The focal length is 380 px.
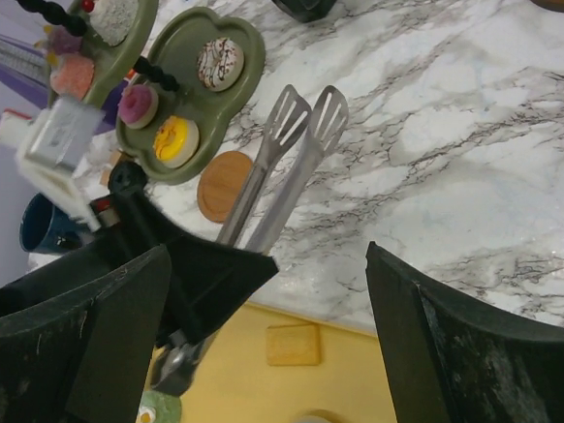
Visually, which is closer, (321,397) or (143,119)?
(321,397)

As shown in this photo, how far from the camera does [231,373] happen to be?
0.393m

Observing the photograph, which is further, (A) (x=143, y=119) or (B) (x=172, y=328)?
(A) (x=143, y=119)

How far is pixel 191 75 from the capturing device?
1.821 ft

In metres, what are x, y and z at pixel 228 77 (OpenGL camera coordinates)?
(-0.068, 0.170, -0.481)

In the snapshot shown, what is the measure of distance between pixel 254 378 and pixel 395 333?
0.301 metres

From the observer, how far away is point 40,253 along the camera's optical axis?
53.1 centimetres

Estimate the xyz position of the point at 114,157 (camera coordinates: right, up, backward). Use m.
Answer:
(-0.256, 0.083, -0.579)

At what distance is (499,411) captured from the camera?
0.063 meters

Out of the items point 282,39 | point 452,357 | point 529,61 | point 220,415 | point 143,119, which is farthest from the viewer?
point 143,119

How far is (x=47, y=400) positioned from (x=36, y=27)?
945mm

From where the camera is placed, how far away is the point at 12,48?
1.751 ft

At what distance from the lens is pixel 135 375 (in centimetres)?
11.5

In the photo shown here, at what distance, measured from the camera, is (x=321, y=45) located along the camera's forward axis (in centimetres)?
44.1

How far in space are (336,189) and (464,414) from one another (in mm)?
318

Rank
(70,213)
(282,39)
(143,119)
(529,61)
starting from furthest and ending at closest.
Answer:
(143,119) → (282,39) → (529,61) → (70,213)

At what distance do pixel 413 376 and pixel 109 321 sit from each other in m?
0.080

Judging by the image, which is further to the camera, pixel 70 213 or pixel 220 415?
pixel 220 415

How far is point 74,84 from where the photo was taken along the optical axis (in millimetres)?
425

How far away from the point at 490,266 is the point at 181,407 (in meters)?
0.346

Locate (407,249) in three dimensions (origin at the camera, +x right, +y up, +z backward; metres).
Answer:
(0.109, -0.033, -0.330)

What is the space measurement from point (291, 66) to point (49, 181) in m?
0.335

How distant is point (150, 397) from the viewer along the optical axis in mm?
410
